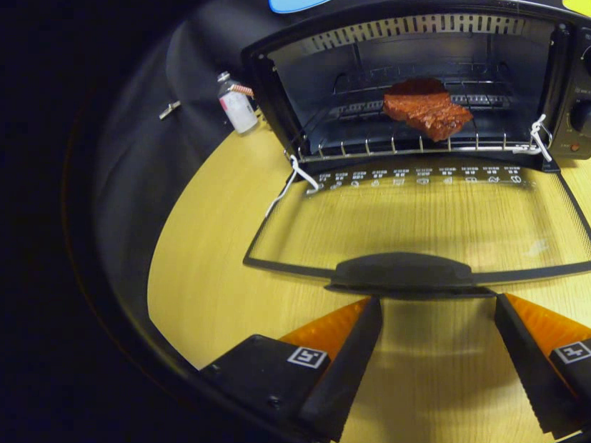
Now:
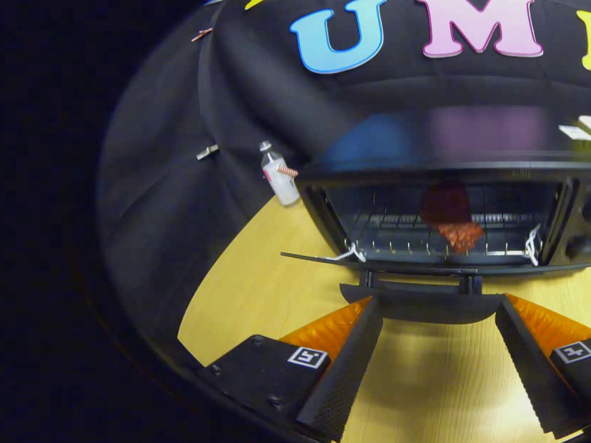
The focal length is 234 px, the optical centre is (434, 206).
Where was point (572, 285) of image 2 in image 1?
[579, 177]
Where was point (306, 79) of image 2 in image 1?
[271, 17]
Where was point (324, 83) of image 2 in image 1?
[289, 16]
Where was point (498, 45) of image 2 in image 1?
out of view
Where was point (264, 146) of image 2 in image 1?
[222, 77]
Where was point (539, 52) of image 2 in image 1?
out of view
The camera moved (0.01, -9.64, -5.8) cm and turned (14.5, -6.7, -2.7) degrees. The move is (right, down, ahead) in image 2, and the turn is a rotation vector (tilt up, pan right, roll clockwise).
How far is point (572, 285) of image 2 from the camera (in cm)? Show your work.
In image 1: (579, 177)
Lens distortion: too large to triangulate
Depth by eye ≈ 25.9 cm
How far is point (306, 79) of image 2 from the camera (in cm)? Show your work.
In image 1: (271, 17)
Lens distortion: too large to triangulate
Depth by eye ≈ 55.2 cm
